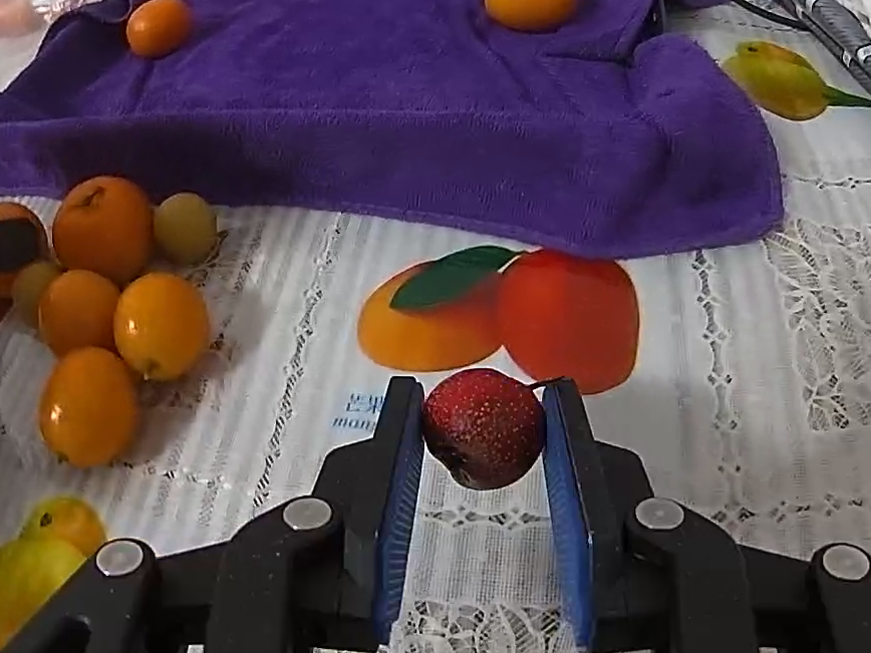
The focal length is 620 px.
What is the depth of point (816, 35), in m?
0.270
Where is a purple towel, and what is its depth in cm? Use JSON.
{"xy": [344, 71], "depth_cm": 27.4}
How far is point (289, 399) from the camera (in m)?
0.170
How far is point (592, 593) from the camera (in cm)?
6.4
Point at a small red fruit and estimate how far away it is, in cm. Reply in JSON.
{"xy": [483, 419], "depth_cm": 10.4}
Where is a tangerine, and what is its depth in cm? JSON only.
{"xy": [104, 221], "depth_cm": 18.6}
